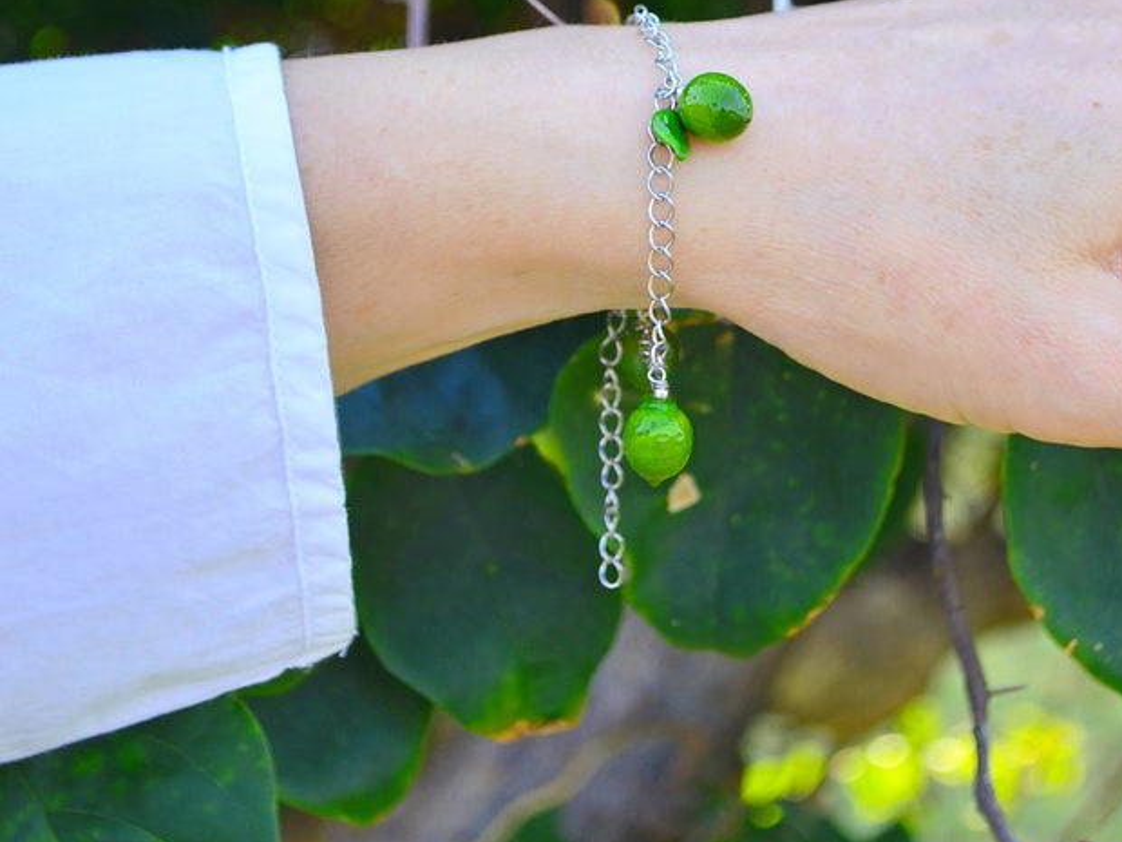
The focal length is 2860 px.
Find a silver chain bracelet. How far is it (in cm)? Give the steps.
Location: (656, 408)
Opposite edges: (612, 585), (656, 17)
Apparent size = √((656 − 612)² + (585 − 17)²) = 570 px
Actual size ≈ 11.4 cm
Distance = focal length × actual size ÷ apparent size = 2860 × 11.4 ÷ 570 = 57.2 cm
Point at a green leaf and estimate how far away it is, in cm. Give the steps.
Location: (750, 489)
Opposite edges: (545, 442), (880, 520)
Apparent size = √((880 − 545)² + (520 − 442)²) = 344 px
Actual size ≈ 7.6 cm
Distance = focal length × actual size ÷ apparent size = 2860 × 7.6 ÷ 344 = 63.2 cm
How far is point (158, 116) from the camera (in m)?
0.551
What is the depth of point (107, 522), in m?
0.538
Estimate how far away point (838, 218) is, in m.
0.571
